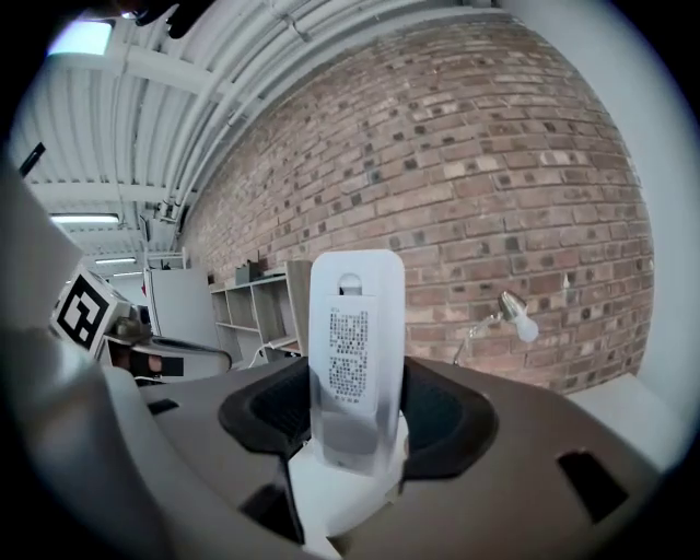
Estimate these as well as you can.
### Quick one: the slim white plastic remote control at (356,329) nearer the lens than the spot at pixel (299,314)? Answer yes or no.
yes

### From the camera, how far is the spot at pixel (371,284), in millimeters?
76 mm

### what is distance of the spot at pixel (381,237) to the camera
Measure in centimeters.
51.6 cm

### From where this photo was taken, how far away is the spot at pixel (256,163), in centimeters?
82.8 cm

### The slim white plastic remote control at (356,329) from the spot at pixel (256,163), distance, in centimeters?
122.1 cm

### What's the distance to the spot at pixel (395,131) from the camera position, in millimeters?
445 mm

